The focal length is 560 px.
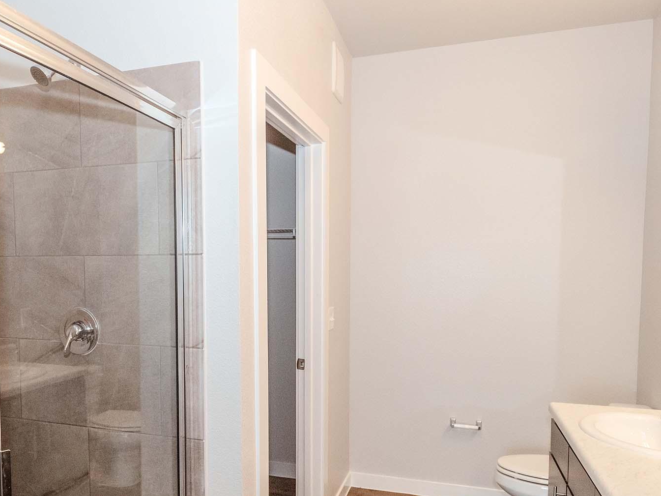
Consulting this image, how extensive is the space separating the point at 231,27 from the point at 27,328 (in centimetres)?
101

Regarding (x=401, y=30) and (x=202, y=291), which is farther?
(x=401, y=30)

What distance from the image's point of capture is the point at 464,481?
3.10 meters

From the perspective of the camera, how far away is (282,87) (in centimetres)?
195

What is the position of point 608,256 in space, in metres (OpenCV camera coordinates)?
(1.38, 0.05, 2.94)

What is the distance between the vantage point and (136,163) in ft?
4.96

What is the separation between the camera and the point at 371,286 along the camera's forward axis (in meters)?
3.23

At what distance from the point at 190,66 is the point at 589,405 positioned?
2109mm

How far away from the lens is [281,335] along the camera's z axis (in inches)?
134

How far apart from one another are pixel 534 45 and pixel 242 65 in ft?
6.46

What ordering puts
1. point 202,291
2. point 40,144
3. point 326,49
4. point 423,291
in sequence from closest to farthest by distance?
point 40,144
point 202,291
point 326,49
point 423,291

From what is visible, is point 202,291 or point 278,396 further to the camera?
point 278,396

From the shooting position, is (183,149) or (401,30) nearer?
(183,149)

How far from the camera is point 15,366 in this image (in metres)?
1.09

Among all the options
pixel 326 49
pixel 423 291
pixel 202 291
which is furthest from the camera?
pixel 423 291

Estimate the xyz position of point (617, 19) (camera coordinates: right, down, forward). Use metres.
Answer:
(1.37, -1.09, 2.91)

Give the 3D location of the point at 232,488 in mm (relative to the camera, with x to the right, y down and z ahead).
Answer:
(-296, 723, 1599)

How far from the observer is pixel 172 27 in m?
1.68

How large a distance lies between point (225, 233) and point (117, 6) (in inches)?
31.4

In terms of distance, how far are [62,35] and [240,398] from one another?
1318 mm

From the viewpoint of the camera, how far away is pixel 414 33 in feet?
9.76

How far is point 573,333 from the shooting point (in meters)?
2.98

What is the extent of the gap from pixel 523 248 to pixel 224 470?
2.07 meters
